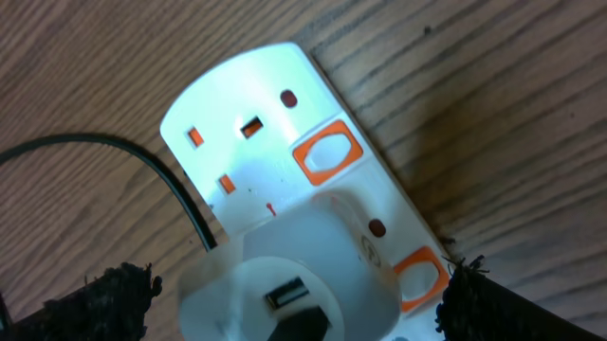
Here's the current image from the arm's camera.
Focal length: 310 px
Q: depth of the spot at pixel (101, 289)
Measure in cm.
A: 7.3
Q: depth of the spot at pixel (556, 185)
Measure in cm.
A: 11.1
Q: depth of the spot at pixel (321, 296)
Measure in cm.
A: 7.8
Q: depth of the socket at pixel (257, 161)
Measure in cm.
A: 11.4
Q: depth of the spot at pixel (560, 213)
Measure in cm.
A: 11.2
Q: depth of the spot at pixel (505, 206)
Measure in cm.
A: 11.7
